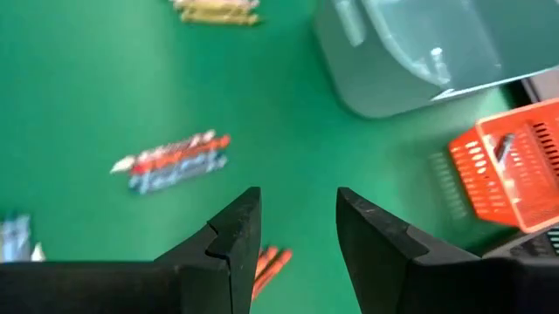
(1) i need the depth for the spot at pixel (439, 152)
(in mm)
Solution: I'd estimate 325 mm.
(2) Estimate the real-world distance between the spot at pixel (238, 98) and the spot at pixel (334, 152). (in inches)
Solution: It's about 4.5 in.
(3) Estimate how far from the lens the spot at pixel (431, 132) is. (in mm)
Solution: About 330 mm from the camera.
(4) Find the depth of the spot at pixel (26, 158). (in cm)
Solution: Depth: 24.2 cm.
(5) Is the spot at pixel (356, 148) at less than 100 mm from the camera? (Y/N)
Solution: N.
